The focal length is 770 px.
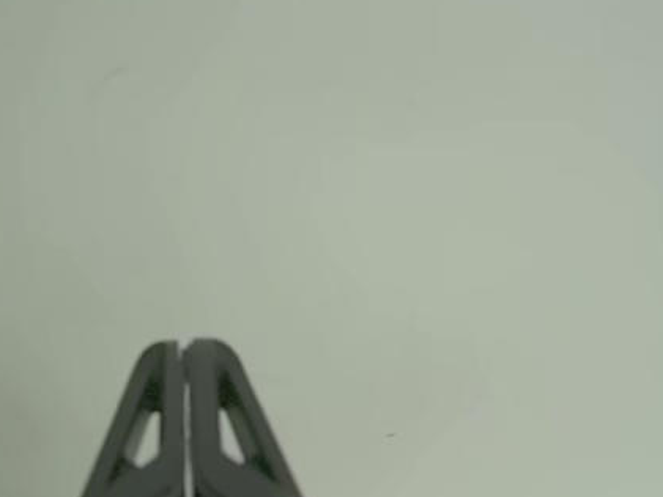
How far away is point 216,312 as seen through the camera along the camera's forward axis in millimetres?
726

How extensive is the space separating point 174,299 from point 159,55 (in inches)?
9.01

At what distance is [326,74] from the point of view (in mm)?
634

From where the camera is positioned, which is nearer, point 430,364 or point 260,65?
point 260,65

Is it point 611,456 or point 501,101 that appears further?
point 611,456

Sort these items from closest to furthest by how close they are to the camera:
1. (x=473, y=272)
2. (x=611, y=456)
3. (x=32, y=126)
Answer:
1. (x=32, y=126)
2. (x=473, y=272)
3. (x=611, y=456)

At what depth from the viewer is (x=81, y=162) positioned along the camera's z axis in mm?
642

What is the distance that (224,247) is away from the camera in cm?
69.5

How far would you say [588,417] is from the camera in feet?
2.705

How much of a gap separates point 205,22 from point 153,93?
70mm

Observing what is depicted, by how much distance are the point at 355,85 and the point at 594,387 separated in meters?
0.394

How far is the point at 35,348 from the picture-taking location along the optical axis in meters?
0.725

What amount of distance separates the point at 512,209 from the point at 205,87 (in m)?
0.284

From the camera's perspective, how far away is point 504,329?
0.765 meters

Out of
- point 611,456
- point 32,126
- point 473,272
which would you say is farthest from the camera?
point 611,456

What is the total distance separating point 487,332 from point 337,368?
0.143 m

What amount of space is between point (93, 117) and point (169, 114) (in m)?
0.064

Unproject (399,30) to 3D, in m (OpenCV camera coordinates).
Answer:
(0.049, -0.167, 0.625)

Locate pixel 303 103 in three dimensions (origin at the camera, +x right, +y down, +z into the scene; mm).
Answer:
(-25, -118, 641)

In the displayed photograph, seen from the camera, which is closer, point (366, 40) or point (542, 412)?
point (366, 40)

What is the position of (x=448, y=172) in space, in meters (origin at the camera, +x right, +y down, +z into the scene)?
(0.094, -0.063, 0.685)

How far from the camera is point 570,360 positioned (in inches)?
31.10

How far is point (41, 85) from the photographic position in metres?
0.607
